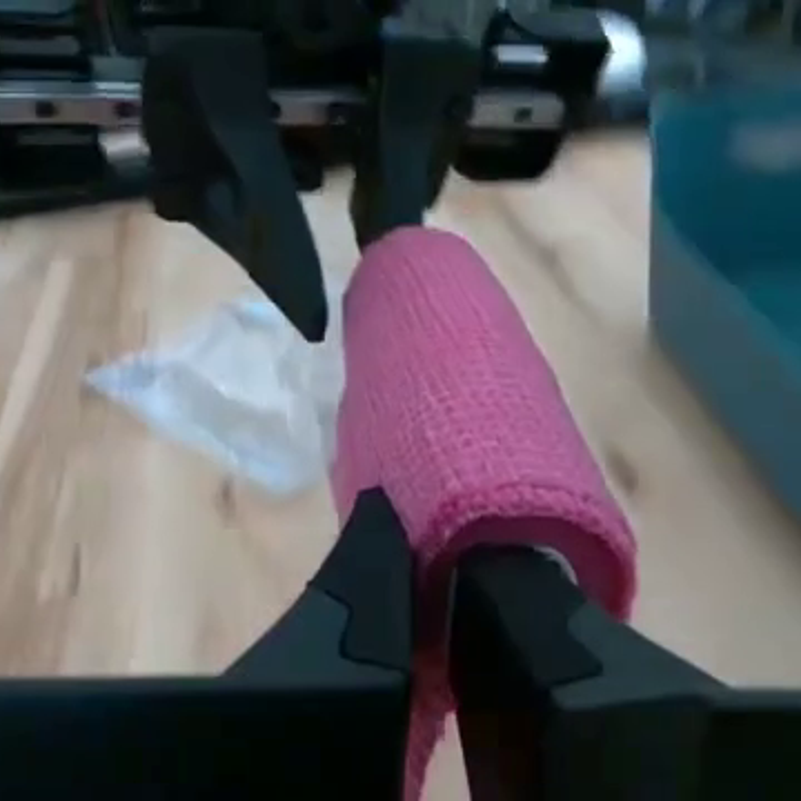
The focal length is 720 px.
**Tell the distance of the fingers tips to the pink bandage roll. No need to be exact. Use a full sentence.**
Right now, the pink bandage roll is 17 mm from the gripper tips.

